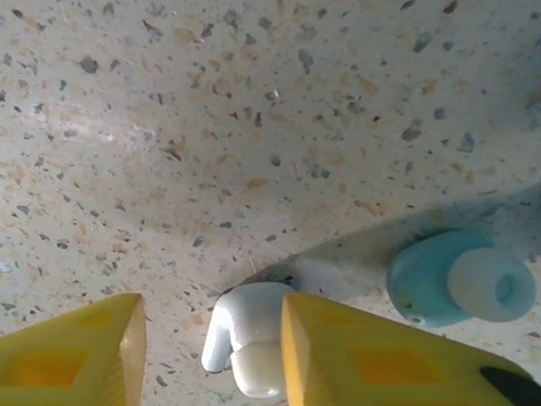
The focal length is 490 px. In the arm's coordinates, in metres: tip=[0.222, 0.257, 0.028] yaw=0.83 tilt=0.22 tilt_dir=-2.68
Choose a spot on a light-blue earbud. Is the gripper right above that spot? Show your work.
Light-blue earbud: at (462, 285)
Going straight down, the gripper lands at: (229, 262)
Error right in the image: about 0.042 m
Error up in the image: about 0.012 m, after correcting for the viewing angle (in raw pixels, the point is below the landing spot)
Image right, in the arm's axes = (cos(yaw), sin(yaw)) = (cos(0.83), sin(0.83)) = (0.675, 0.738)
Image up, in the arm's axes = (-sin(yaw), cos(yaw)) = (-0.738, 0.675)
Move = error right * image right + error up * image up = 0.042 * (0.675, 0.738) + 0.012 * (-0.738, 0.675) = (0.019, 0.039) m
Target = tip + move = (0.222, 0.257) + (0.019, 0.039) = (0.241, 0.296) m
Length of the move = sqrt(0.019^2 + 0.039^2) = 0.043 m
Lined up (within 0.02 m)? 0.043 >= 0.02, so no
